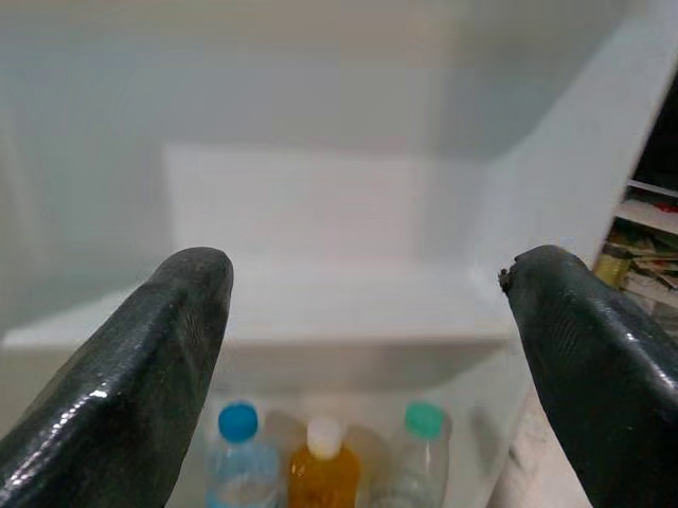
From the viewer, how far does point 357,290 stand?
27.4 centimetres

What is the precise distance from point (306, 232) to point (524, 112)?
14.6cm

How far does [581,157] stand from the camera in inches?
8.60

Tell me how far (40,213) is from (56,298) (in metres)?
0.049

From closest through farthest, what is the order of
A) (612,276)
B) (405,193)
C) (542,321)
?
(542,321)
(405,193)
(612,276)

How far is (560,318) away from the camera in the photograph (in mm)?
78

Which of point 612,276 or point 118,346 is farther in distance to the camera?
point 612,276

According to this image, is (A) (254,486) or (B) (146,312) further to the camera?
(A) (254,486)

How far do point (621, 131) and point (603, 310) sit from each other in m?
0.167

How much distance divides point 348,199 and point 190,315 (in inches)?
7.98

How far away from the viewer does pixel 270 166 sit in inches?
10.02

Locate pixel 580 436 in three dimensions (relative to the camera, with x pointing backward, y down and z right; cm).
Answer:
(-7.3, 3.2, 4.1)

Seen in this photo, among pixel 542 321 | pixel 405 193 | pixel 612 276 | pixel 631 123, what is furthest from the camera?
pixel 612 276

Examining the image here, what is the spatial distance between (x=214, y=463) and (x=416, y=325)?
0.615 feet

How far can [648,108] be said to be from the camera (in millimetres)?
185

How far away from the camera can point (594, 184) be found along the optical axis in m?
0.212

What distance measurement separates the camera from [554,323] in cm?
8.0

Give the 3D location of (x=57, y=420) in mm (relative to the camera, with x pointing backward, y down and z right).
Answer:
(-52, 21, -34)

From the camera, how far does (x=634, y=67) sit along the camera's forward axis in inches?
7.48

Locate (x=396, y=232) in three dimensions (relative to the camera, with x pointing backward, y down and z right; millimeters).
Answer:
(-282, -11, 39)

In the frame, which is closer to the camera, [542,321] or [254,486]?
[542,321]

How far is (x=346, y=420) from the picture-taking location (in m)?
0.357

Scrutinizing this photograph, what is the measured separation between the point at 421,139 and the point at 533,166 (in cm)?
6.7
